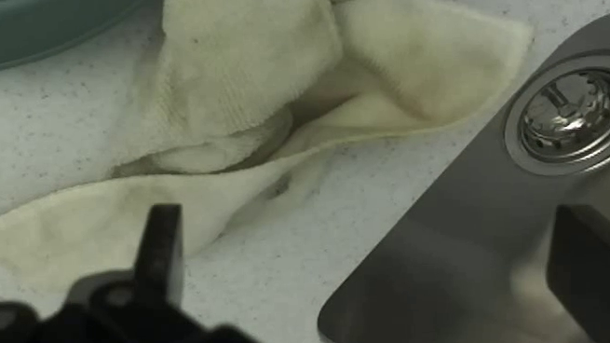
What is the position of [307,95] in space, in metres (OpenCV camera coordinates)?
(0.001, -0.033, 0.296)

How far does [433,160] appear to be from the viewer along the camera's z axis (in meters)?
0.347

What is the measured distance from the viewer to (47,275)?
328 mm

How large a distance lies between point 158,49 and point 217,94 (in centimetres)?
5.3

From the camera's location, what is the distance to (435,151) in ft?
1.129

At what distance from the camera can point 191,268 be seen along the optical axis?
1.209 ft

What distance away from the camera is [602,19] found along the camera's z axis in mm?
313

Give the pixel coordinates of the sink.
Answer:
[452, 278]

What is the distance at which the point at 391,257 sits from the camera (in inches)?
17.79

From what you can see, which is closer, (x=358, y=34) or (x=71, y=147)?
(x=358, y=34)

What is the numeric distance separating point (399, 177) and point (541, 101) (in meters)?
0.266

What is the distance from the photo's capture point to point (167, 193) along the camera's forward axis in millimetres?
295

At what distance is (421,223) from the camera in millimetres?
488

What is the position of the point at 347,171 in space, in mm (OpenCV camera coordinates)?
(21, 0, 342)

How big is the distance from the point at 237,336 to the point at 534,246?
0.556 metres

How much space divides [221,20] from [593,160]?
1.408 feet

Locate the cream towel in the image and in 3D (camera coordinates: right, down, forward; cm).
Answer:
[246, 26], at (-2.0, -5.0, 23.2)

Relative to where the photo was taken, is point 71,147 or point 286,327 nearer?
point 71,147

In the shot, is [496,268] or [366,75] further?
[496,268]
